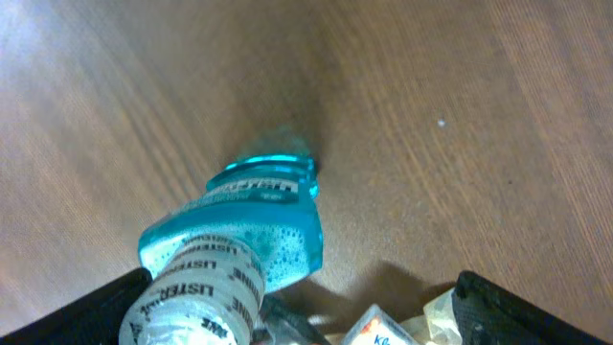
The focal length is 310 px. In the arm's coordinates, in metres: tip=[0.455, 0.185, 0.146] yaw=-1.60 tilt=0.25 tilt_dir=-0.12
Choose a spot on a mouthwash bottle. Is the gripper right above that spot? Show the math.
Mouthwash bottle: at (259, 220)
Going straight down, the gripper lands at: (302, 252)
Error right in the picture ≈ -0.015 m
Error up in the picture ≈ 0.013 m
Picture right, in the arm's axes = (cos(yaw), sin(yaw)) = (cos(-1.60), sin(-1.60)) = (-0.029, -1.000)
Picture up, in the arm's axes = (-sin(yaw), cos(yaw)) = (1.000, -0.029)
Move = error right × picture right + error up × picture up = -0.015 × (-0.029, -1.000) + 0.013 × (1.000, -0.029) = (0.013, 0.015) m
New position = tip + move = (0.455, 0.185) + (0.013, 0.015) = (0.468, 0.200) m
Distance to move = √(0.013² + 0.015²) = 0.01985 m
Lined up (within 0.02 m)? 0.01985 < 0.02, so yes
